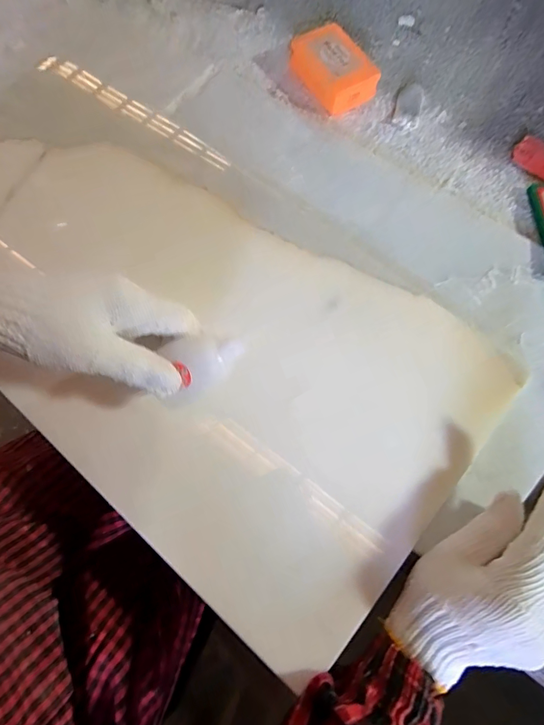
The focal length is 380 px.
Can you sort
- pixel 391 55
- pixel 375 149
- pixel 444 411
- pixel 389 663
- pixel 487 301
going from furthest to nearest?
1. pixel 391 55
2. pixel 375 149
3. pixel 487 301
4. pixel 444 411
5. pixel 389 663

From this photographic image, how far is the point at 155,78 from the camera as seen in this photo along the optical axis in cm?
44.6

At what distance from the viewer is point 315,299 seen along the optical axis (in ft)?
1.131

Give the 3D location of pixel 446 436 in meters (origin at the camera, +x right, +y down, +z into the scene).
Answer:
(0.140, 0.060, 0.308)

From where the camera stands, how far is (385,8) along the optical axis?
1.573 ft

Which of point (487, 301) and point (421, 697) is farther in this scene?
point (487, 301)

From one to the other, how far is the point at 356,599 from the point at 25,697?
0.852ft

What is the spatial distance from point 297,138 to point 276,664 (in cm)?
47.1

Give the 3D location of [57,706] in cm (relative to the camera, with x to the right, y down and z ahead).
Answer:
(-16.5, 26.6, 29.5)

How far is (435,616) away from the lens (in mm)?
250

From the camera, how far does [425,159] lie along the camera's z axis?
0.411 meters

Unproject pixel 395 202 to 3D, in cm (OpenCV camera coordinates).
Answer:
(12.5, -16.3, 38.9)

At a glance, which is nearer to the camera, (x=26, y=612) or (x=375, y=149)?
(x=26, y=612)

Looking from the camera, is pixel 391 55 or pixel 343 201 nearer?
pixel 343 201

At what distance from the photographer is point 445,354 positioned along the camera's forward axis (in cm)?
32.9

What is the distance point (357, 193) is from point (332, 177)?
0.032 m

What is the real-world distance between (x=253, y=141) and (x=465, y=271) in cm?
25.6

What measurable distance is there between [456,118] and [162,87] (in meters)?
0.336

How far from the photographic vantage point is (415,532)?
0.948ft

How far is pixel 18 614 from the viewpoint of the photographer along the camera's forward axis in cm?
31.9

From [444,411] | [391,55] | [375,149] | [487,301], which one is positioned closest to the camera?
[444,411]

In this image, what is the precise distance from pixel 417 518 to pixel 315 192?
1.030ft

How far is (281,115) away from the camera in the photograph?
16.69 inches
